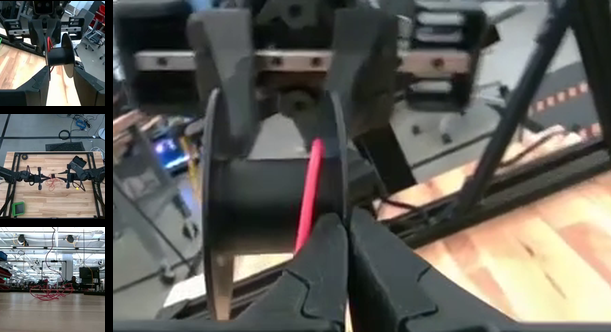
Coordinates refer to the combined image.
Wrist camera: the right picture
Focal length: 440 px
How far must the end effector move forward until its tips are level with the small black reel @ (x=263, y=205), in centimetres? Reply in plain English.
In the gripper's forward direction, the gap from the tips to the small black reel @ (x=263, y=205) measures 1.2 cm.

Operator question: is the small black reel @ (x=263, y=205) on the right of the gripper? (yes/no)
No

